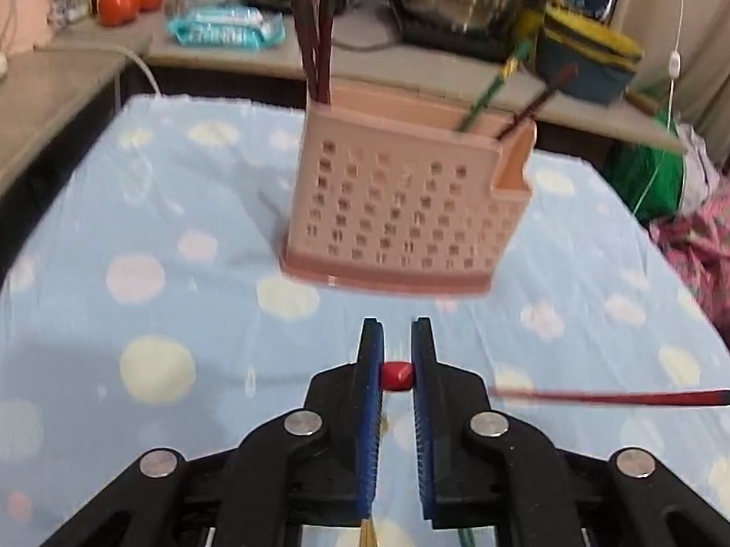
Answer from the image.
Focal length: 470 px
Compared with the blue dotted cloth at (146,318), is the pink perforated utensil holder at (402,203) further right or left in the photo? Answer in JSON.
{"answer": "right"}
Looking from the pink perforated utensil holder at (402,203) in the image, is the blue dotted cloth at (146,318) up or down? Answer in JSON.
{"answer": "down"}
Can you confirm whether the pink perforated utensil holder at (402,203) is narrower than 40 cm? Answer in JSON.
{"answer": true}
